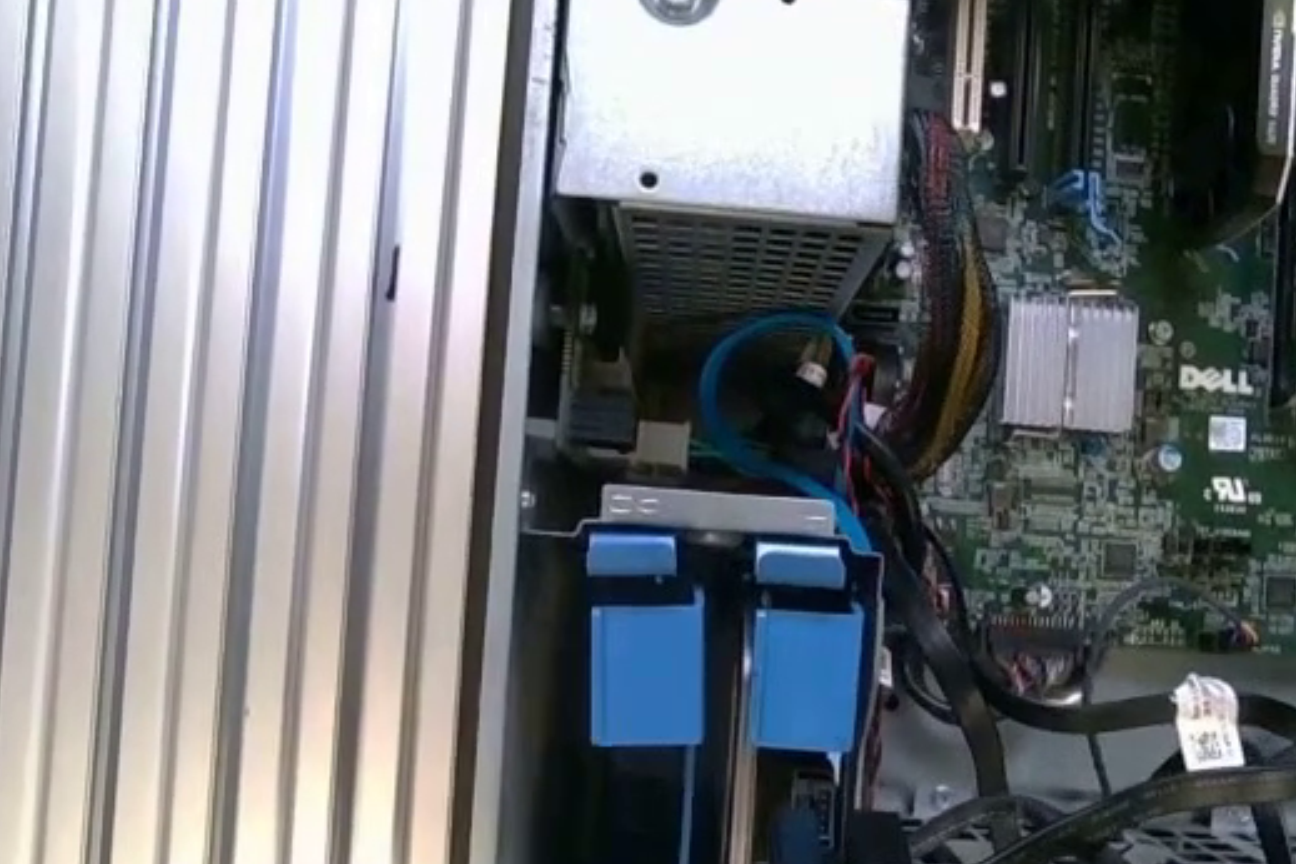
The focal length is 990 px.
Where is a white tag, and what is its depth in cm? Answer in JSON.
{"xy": [1204, 700], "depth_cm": 21.0}
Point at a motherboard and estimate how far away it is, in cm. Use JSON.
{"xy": [1269, 463], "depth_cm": 33.3}
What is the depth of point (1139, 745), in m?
0.341
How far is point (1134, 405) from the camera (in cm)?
32.9
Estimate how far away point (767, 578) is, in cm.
18.2
